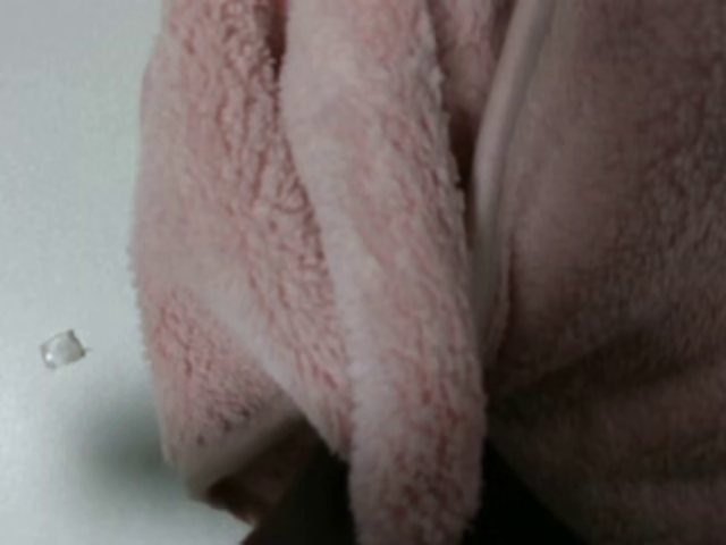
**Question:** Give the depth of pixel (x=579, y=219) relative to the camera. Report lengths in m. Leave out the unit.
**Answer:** 0.122

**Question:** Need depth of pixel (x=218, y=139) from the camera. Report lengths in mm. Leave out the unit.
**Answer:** 103

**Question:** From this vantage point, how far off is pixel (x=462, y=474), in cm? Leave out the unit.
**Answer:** 8.0

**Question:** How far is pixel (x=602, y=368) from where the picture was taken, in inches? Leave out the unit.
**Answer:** 5.0

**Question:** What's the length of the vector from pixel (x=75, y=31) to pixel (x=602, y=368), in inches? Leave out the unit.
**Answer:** 4.5

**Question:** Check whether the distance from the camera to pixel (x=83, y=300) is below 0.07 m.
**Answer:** no

